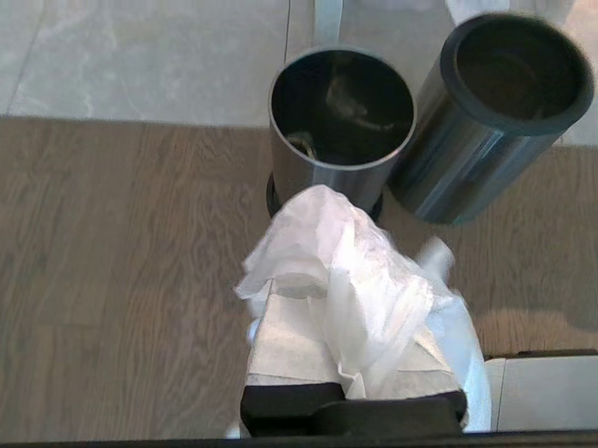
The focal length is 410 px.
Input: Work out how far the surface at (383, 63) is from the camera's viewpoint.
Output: Approx. 57.2 centimeters
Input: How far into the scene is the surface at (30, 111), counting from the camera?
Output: Approx. 89.2 centimeters
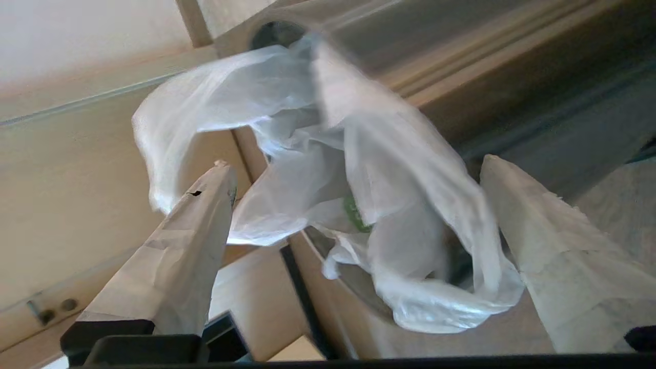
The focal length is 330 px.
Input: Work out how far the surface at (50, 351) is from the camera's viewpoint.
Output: Approx. 111.5 centimeters
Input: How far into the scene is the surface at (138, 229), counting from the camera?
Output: Approx. 142.2 centimeters
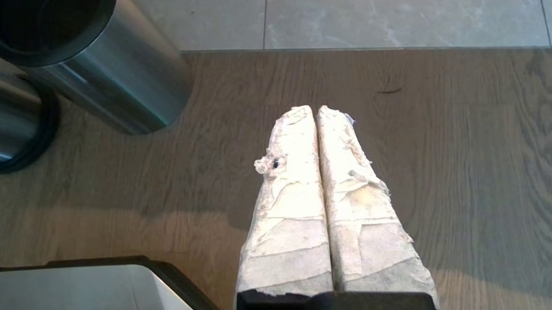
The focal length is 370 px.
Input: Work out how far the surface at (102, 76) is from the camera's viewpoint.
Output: Approx. 57.9 centimeters
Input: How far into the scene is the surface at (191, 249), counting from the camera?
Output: Approx. 74.2 centimeters
